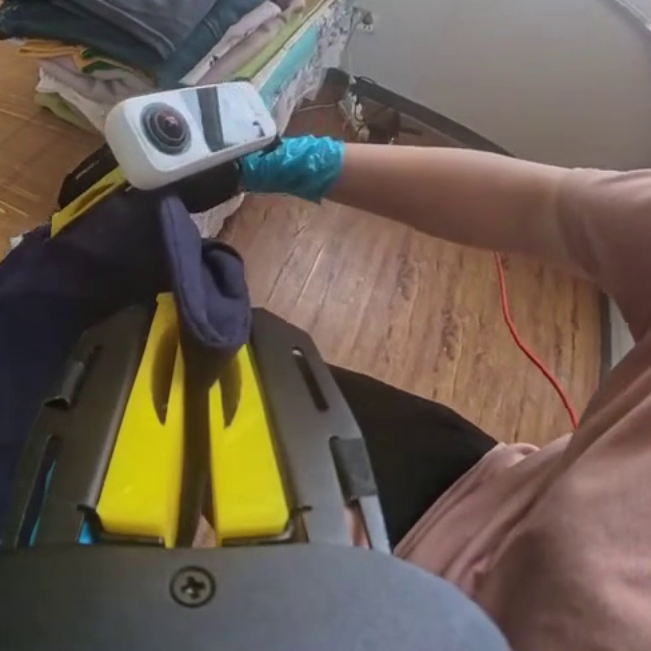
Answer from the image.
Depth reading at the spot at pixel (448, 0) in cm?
Looks like 106.7cm.
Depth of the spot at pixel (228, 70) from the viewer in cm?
Roughly 51.6cm.
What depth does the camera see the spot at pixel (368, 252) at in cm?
The depth is 122.0cm.
